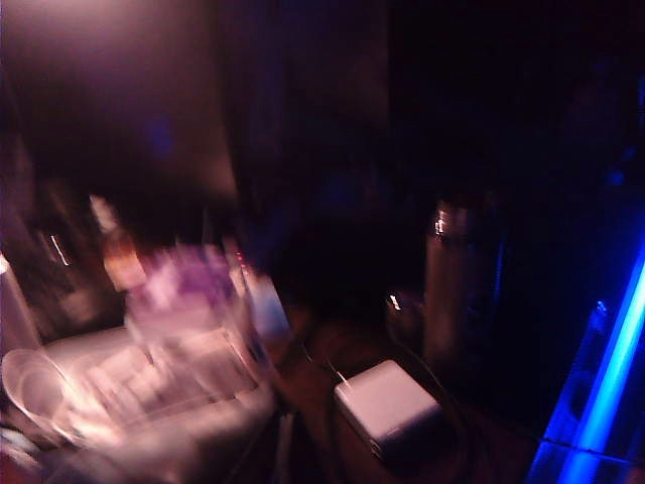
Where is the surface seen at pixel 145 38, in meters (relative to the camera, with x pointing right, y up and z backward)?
(-0.259, 0.286, -0.653)

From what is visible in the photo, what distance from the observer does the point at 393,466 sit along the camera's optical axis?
43.5 cm

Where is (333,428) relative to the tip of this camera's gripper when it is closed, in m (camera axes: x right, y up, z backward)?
(0.014, -0.158, -0.383)

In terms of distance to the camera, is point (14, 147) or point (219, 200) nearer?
point (219, 200)

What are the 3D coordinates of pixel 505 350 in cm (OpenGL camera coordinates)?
(21.8, -13.5, -56.6)

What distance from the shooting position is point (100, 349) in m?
0.498

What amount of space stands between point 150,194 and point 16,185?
398 mm

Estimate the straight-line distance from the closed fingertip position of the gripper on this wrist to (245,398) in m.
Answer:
0.344

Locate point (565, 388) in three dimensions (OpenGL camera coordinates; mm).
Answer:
(262, -163, -508)

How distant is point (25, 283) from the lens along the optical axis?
74.7 centimetres

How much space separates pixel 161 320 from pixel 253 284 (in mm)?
172

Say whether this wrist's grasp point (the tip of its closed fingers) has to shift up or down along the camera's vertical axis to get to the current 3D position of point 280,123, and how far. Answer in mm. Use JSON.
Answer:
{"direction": "up", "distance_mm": 230}

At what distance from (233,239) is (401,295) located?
0.321m

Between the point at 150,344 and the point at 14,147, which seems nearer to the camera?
the point at 150,344

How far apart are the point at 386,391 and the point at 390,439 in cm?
5.5

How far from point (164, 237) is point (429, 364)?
1.766 ft

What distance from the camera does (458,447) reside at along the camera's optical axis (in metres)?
0.449

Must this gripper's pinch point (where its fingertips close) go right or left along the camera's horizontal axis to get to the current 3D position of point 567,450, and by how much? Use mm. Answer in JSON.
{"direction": "right", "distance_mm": 239}

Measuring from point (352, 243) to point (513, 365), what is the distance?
0.374m

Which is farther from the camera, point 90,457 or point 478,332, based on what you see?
point 478,332

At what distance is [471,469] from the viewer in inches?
16.89

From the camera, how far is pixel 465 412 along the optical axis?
0.485 m

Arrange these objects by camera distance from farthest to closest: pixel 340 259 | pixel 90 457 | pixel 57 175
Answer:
1. pixel 57 175
2. pixel 340 259
3. pixel 90 457

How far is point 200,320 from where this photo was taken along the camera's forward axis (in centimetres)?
53.3

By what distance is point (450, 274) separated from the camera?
1.510 ft

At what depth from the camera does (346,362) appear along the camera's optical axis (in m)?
0.569

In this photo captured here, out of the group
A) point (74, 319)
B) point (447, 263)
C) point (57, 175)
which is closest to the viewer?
point (447, 263)
